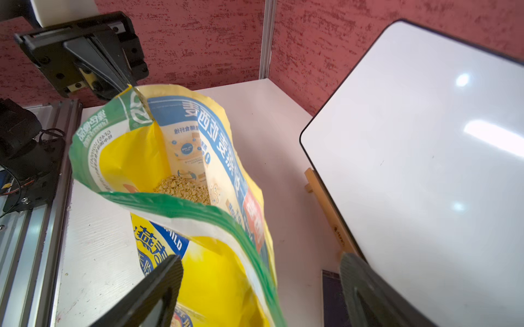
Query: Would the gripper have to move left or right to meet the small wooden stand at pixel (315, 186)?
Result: right
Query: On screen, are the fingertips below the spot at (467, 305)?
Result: no
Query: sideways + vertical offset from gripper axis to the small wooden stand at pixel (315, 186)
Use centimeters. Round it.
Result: right by 12, then down by 14
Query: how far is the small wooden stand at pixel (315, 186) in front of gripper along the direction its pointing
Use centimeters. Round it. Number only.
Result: 27
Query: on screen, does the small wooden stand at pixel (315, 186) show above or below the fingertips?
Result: above
